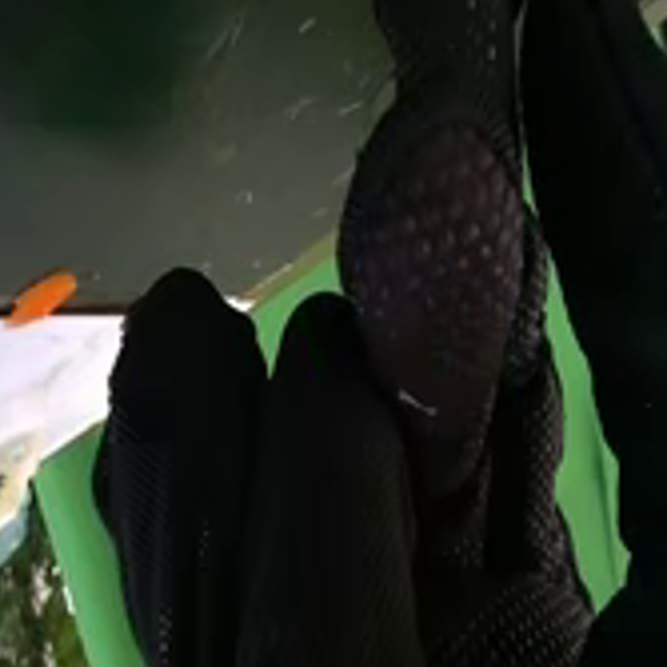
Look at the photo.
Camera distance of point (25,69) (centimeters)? 6.5 cm
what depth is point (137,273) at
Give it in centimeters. 15.1 cm
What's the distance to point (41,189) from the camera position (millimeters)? 89 mm
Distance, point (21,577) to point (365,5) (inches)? 122.1 in
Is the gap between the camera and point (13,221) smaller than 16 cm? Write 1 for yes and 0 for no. 1
